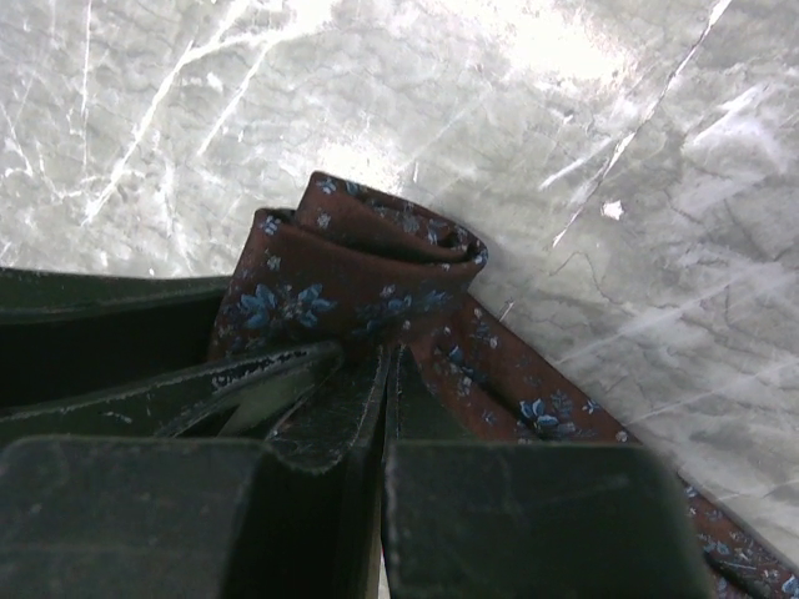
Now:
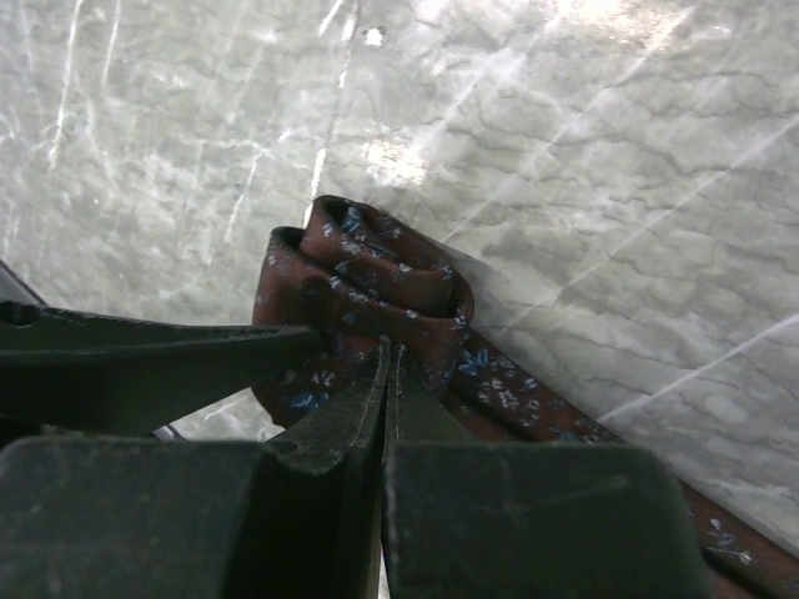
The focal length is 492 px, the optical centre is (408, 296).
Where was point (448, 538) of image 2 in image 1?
on the gripper
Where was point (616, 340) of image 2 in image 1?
out of view
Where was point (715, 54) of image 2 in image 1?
out of view
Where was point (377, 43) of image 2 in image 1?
[616, 216]
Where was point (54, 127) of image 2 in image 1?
[103, 180]
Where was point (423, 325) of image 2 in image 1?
moved
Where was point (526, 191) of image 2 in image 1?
[760, 394]
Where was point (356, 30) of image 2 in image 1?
[591, 197]
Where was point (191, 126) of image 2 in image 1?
hidden
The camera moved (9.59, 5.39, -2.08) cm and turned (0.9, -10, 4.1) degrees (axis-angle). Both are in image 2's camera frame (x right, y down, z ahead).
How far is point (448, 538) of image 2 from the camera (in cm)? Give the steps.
In image 1: it moves with the camera, so can't triangulate
Depth by eye ≈ 3.0 cm
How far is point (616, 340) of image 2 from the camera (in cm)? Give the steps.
In image 1: out of view, so can't triangulate
Depth by eye ≈ 14.4 cm
